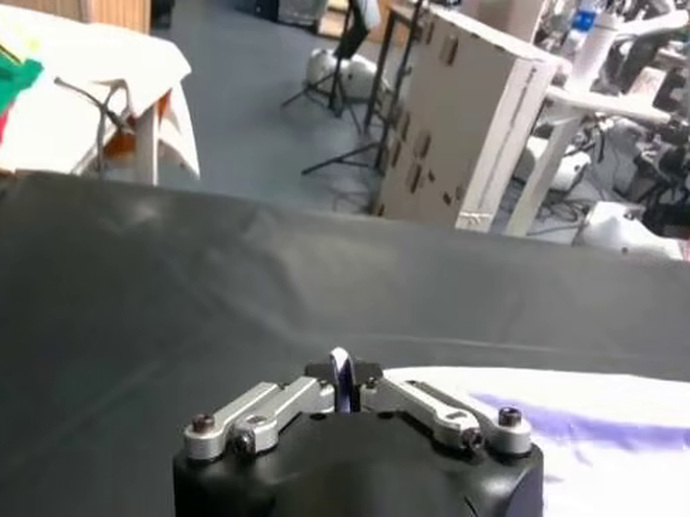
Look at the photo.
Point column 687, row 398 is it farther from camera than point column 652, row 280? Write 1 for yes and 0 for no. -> 0
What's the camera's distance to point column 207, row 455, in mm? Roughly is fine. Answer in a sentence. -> That's 147 millimeters.
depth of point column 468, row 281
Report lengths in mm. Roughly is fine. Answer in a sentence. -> The camera is 417 millimeters from point column 468, row 281.
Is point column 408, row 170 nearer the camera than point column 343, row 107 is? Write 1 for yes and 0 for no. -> 1
